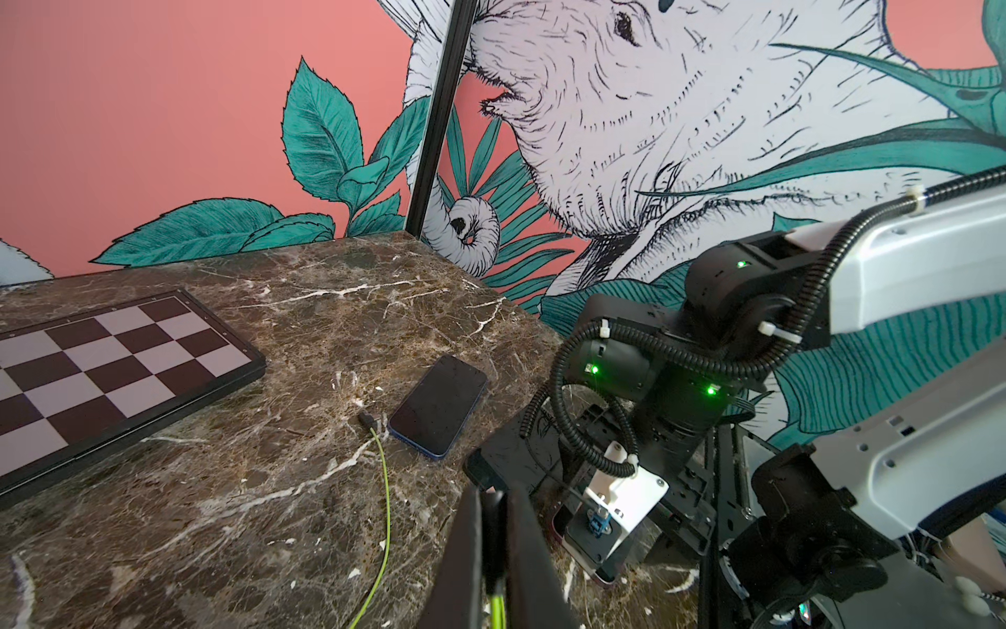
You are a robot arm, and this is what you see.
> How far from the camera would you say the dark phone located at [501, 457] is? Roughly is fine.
39 centimeters
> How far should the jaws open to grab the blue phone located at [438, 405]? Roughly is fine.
7 centimeters
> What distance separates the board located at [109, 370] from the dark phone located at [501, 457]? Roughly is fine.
36 centimeters
